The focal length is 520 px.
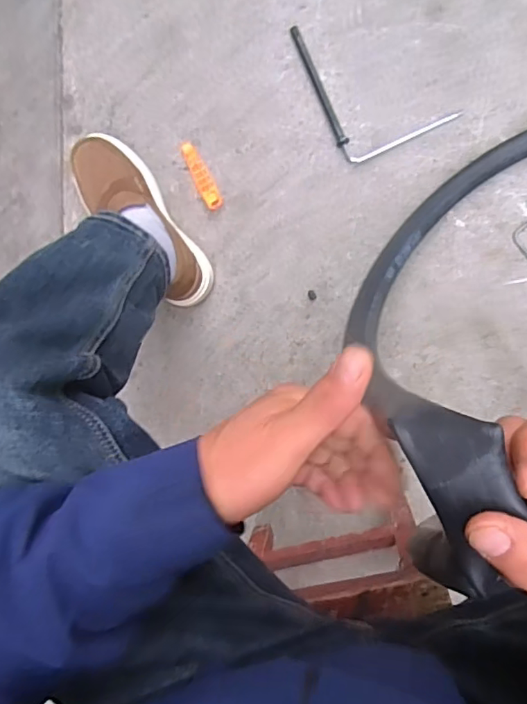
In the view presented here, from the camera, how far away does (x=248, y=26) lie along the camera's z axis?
748 millimetres

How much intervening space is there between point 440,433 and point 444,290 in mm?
529

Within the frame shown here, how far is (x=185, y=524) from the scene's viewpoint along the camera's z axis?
271 millimetres

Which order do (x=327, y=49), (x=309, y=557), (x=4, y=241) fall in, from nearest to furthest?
(x=309, y=557), (x=327, y=49), (x=4, y=241)

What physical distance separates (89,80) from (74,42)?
5.4cm

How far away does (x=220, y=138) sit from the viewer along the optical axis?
77.6cm

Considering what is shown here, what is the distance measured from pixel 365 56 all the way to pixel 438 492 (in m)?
0.680

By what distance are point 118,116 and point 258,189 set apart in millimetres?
232

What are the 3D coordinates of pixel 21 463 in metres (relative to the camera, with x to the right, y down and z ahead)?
(-0.147, 0.069, 0.331)

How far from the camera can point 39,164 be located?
826mm

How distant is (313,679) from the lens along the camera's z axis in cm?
24.3

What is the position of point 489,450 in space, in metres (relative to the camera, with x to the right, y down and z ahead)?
(0.108, 0.047, 0.241)

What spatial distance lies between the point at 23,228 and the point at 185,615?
0.677m

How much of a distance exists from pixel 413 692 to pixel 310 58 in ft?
2.474

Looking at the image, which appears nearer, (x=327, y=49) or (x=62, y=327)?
(x=62, y=327)

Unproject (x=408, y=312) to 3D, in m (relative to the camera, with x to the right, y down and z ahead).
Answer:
(0.209, -0.056, 0.738)

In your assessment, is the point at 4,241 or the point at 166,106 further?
the point at 4,241

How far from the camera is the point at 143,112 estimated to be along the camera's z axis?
0.787m

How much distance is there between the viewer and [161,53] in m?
0.773

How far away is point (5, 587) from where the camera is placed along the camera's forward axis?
285mm

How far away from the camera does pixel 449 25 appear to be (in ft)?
2.305

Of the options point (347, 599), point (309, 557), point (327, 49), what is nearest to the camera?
point (347, 599)

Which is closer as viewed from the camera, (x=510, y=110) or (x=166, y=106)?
(x=510, y=110)
